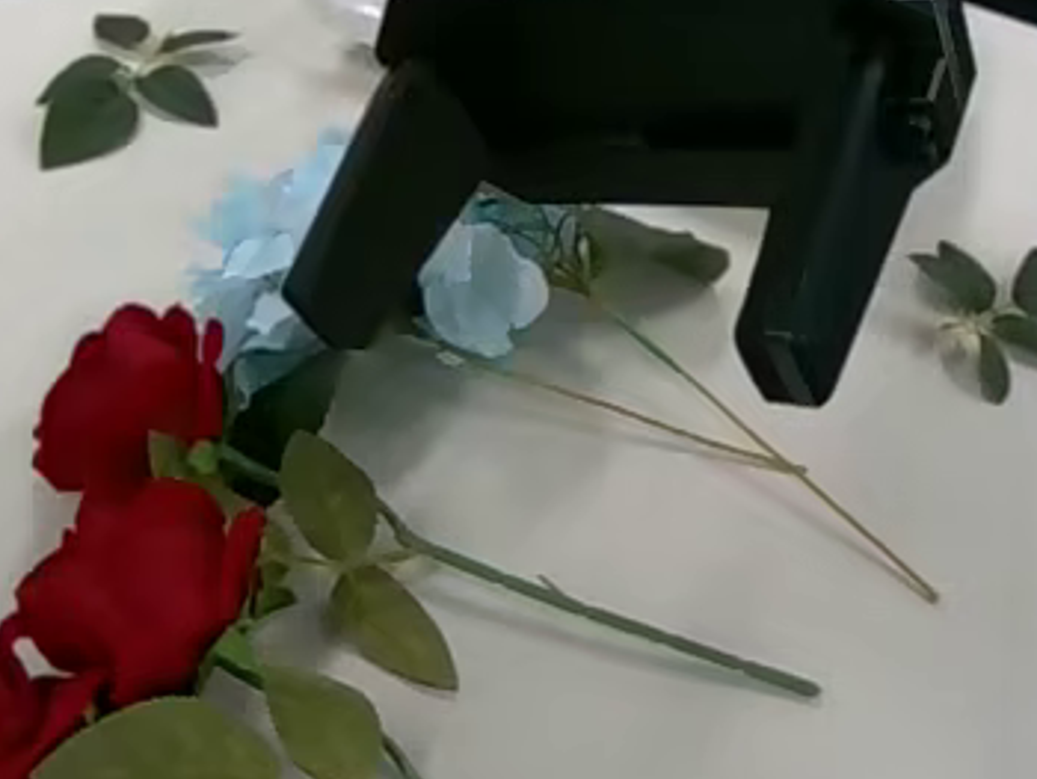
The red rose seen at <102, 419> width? I'd put it at 0.063 m.
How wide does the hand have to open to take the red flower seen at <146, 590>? Probably around 0.057 m.
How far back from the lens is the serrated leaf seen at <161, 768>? The depth is 0.347 m.
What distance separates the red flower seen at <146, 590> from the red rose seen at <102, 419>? Approximately 0.076 m.
